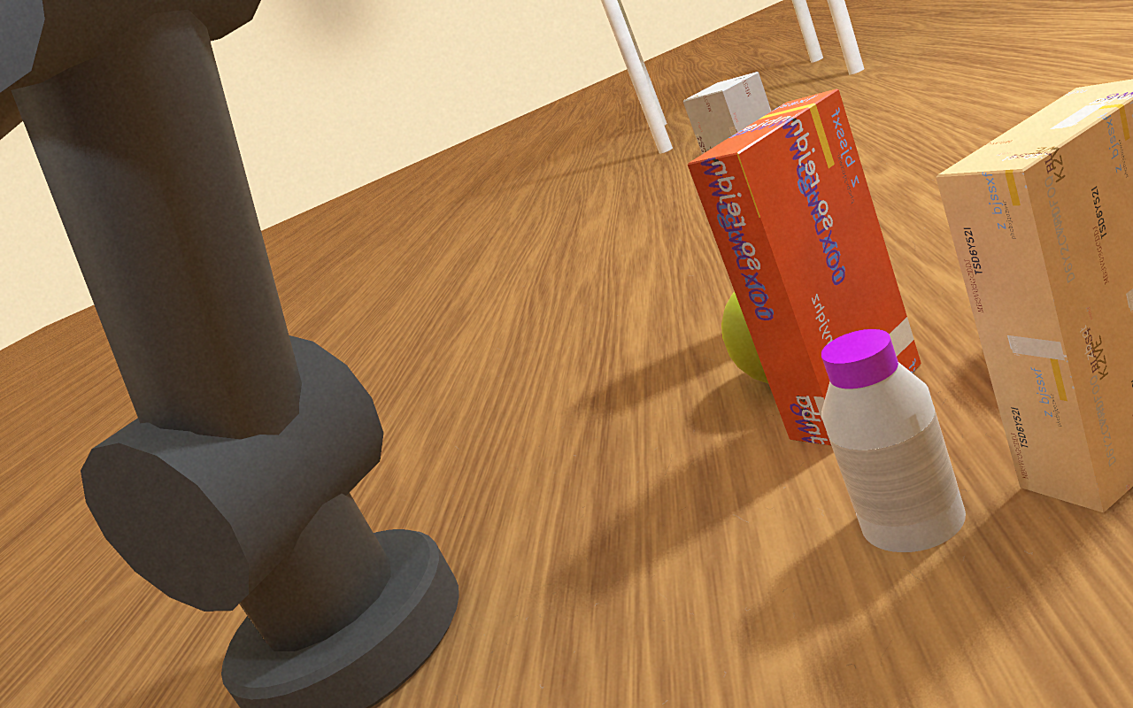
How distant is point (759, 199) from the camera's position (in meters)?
0.43

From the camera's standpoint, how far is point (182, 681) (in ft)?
1.80

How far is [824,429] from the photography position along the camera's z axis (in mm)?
481

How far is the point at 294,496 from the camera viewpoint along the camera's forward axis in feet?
1.39

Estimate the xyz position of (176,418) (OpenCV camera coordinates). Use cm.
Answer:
(-18.5, 3.0, 39.7)

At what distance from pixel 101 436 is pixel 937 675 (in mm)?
1421

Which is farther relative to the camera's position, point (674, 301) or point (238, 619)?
point (674, 301)

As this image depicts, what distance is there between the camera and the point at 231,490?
0.39m

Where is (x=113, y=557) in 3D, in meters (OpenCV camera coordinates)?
(-0.447, 0.201, 0.827)

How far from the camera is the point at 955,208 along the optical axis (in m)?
0.34

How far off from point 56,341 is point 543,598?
4.16 metres

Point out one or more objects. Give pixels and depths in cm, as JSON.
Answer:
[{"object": "bottle", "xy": [889, 445], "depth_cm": 36.1}]

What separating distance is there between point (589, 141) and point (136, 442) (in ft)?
6.73

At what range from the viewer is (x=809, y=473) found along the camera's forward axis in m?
0.47

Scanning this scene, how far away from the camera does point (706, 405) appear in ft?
1.95

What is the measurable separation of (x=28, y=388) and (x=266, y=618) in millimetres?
2569

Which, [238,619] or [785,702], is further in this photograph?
[238,619]

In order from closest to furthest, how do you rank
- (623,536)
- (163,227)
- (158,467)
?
(163,227) → (158,467) → (623,536)
